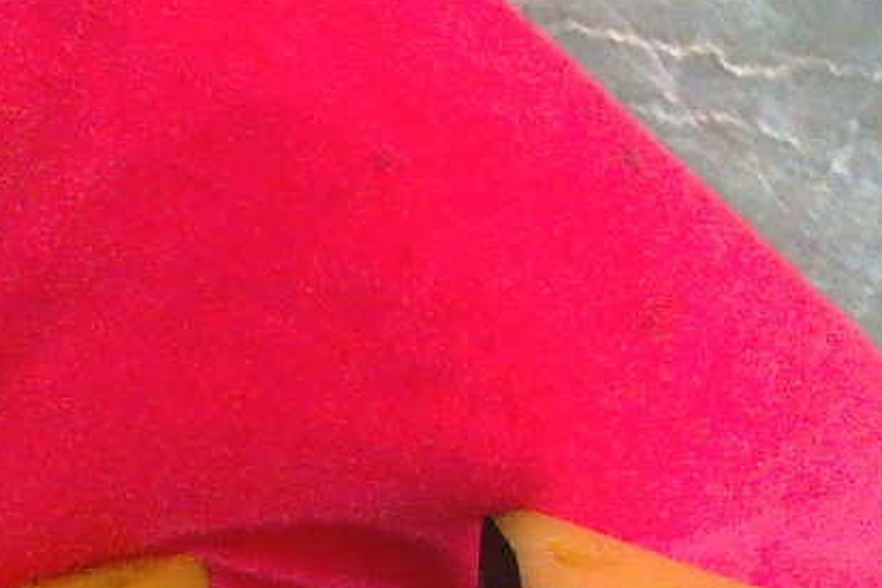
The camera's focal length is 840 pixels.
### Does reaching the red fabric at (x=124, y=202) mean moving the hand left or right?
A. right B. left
B.

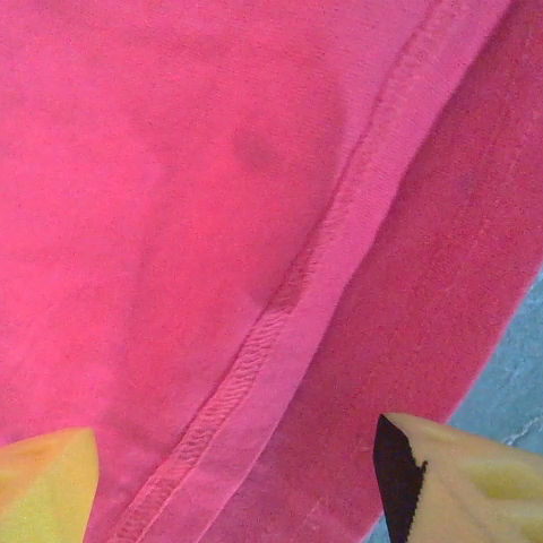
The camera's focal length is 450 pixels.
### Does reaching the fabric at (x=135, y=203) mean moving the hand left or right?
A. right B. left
B.

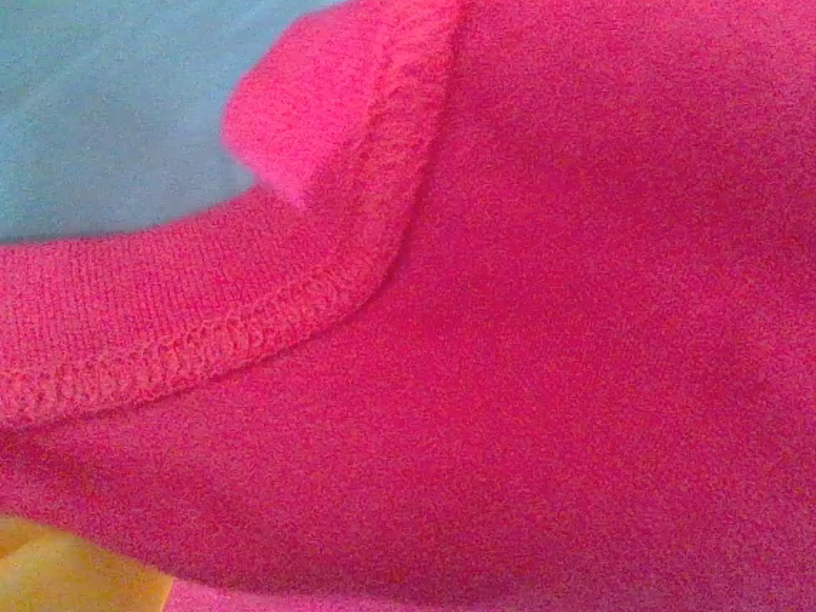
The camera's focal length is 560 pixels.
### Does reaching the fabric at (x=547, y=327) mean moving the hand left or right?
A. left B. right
B.

